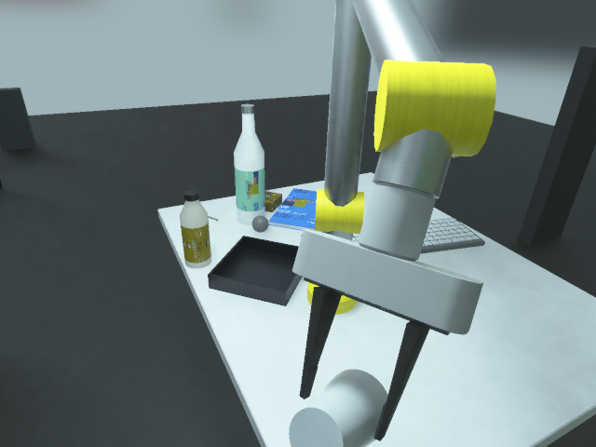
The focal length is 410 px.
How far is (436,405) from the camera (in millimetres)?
596

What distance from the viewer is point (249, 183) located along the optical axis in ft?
3.325

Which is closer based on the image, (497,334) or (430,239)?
(497,334)

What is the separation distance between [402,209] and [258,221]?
715 millimetres

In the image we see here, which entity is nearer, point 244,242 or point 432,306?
point 432,306

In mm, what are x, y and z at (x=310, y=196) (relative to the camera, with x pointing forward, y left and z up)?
(1216, -38, 82)

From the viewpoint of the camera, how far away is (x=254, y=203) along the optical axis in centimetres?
104.2

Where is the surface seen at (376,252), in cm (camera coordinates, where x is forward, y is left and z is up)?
(32.5, -6.3, -2.3)

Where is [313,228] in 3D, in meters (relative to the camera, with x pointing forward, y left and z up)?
(1.039, -0.039, -0.013)

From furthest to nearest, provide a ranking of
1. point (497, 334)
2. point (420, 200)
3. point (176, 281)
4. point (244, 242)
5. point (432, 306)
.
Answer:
point (176, 281) > point (244, 242) > point (497, 334) > point (420, 200) > point (432, 306)

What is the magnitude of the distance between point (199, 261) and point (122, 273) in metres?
1.243

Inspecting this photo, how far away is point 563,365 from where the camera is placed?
671 millimetres

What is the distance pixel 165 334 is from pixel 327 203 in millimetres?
1170

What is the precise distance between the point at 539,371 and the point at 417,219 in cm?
51.0

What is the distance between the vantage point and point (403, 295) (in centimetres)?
31.1

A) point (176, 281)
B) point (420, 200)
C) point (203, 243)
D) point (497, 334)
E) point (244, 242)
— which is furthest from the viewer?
point (176, 281)

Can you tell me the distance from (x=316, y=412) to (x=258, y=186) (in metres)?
0.758

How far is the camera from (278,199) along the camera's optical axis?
1164mm

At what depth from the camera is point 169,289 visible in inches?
72.62

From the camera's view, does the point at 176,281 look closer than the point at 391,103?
No

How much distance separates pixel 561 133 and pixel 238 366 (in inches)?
80.34

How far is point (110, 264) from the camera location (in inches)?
79.06

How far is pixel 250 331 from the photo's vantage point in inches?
28.41
